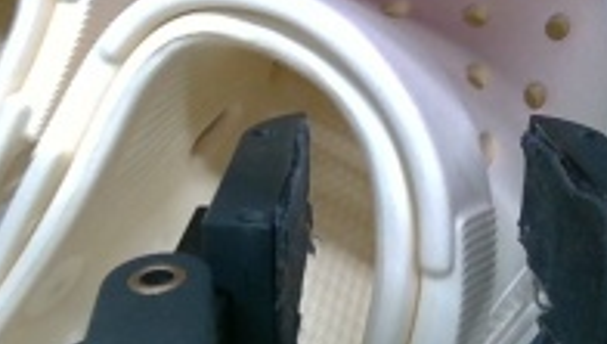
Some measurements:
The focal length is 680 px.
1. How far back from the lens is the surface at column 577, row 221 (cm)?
Around 8.2 cm.
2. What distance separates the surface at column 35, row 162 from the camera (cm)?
Around 13.0 cm.
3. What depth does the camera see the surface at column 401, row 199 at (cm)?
Around 9.6 cm.
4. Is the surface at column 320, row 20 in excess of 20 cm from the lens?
No.
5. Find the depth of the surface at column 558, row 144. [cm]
Around 9.1 cm.
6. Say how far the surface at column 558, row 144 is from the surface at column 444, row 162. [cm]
Around 1.7 cm.
